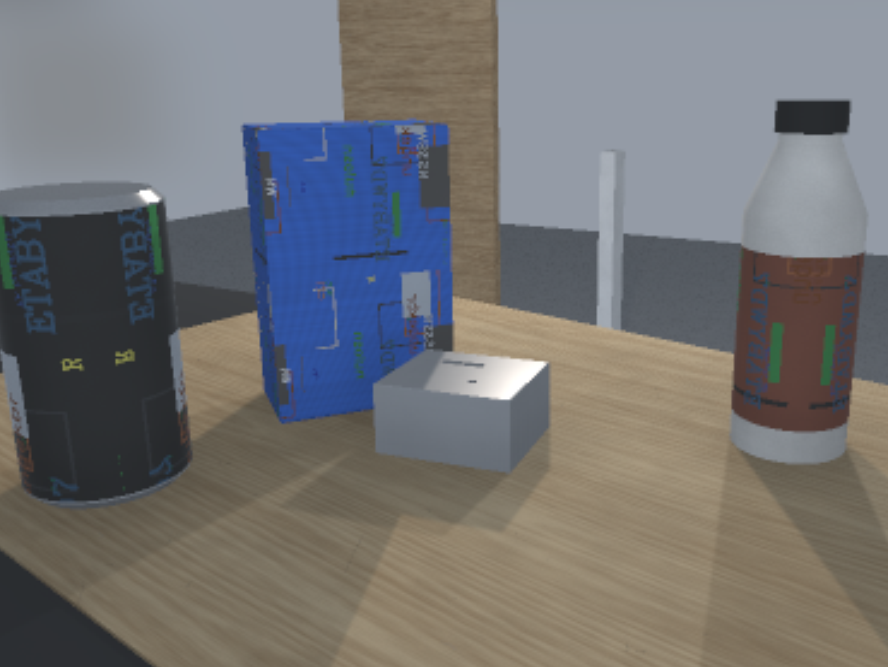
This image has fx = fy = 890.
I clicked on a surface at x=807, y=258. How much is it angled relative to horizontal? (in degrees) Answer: 89
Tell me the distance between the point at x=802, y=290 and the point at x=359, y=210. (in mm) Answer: 206
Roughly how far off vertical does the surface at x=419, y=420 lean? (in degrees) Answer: 0
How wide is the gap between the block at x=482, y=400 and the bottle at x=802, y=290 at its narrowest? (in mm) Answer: 85
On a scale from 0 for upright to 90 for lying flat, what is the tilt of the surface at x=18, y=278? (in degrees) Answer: 0
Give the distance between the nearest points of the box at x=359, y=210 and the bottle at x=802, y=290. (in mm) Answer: 143
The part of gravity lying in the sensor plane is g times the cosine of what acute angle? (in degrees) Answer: 16
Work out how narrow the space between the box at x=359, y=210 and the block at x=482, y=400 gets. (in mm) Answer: 13
